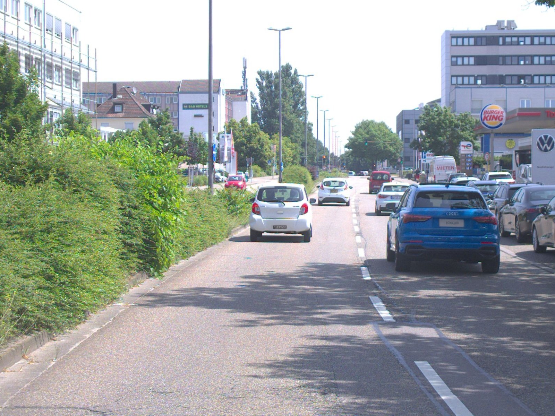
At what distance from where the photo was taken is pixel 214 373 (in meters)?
9.94

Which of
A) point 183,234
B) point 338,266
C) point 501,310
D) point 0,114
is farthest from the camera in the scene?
point 0,114

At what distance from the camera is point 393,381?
973 cm

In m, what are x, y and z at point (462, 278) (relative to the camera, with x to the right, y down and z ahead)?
(3.21, 1.21, 20.64)

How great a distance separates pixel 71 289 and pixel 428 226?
9522 mm

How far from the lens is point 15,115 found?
53.1m

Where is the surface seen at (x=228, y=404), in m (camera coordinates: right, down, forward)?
(-0.35, 1.41, 8.61)

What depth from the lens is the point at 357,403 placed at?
874 cm

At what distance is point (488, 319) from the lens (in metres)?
14.6

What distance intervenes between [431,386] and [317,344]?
246 cm

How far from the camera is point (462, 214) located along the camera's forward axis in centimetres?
2013

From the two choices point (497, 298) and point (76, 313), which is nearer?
point (76, 313)

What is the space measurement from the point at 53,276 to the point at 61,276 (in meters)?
0.08

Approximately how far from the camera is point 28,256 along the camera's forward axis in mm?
11206

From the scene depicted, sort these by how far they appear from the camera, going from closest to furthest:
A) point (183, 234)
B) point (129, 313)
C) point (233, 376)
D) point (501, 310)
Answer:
point (233, 376) < point (129, 313) < point (501, 310) < point (183, 234)

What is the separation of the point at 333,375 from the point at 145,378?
1.55 m

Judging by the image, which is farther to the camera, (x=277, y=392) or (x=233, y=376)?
(x=233, y=376)

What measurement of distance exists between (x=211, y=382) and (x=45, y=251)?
2868 millimetres

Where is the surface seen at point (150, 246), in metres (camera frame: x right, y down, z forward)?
(-2.00, 0.60, 18.60)

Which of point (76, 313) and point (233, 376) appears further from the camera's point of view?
point (76, 313)

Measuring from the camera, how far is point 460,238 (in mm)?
20063

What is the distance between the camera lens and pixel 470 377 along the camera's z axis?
10086 millimetres

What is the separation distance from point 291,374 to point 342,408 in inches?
57.2
